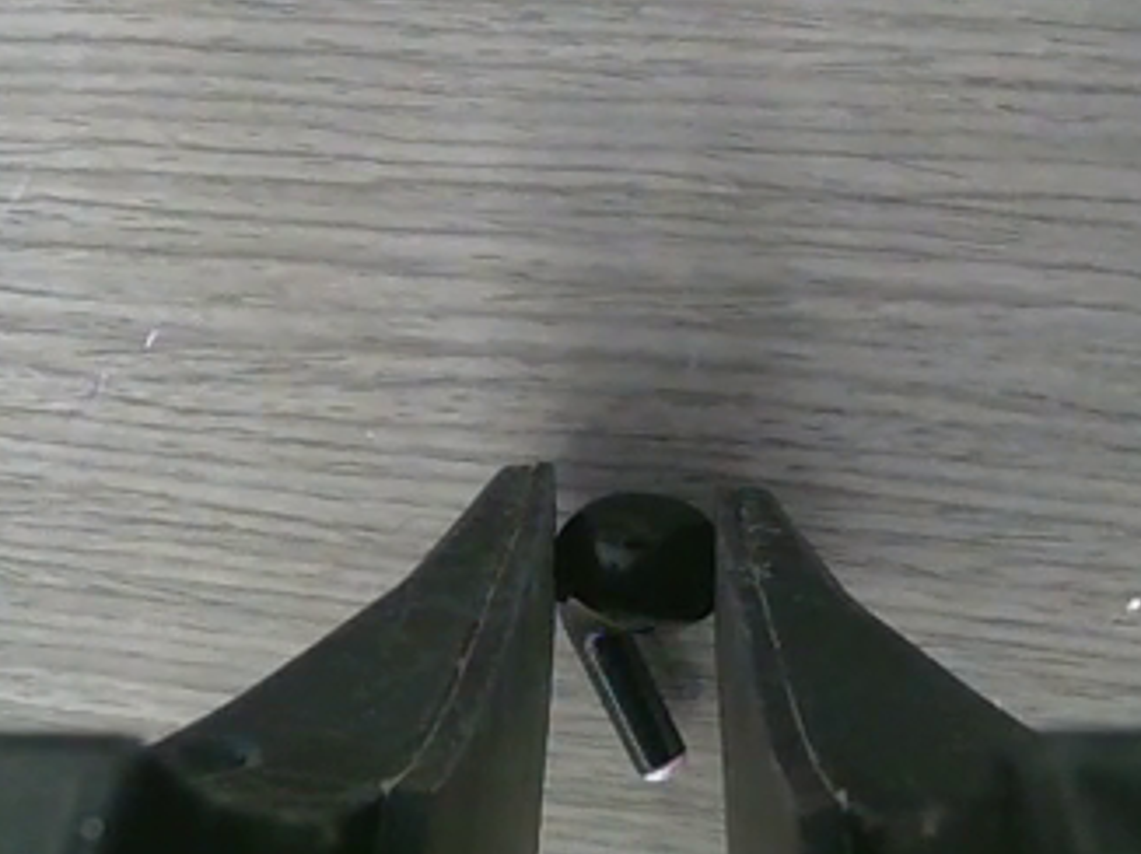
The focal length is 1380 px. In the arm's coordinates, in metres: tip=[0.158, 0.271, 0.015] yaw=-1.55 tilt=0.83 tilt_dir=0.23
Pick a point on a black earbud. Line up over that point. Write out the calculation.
Black earbud: at (635, 558)
Spot straight below the gripper: (634, 531)
Offset right in the picture: about 0.002 m
Offset up in the picture: about -0.002 m
Picture right, in the arm's axes = (cos(yaw), sin(yaw)) = (cos(-1.55), sin(-1.55)) = (0.021, -1.000)
Picture up, in the arm's axes = (-sin(yaw), cos(yaw)) = (1.000, 0.021)
Move = offset right * picture right + offset up * picture up = 0.002 * (0.021, -1.000) + (-0.002) * (1.000, 0.021) = (-0.002, -0.002) m
Goal = tip + move = (0.158, 0.271) + (-0.002, -0.002) = (0.156, 0.269) m
Distance to move = sqrt((-0.002)^2 + (-0.002)^2) = 0.003 m
Lined up to begin with (within 0.02 m)? 0.003 < 0.02, so yes
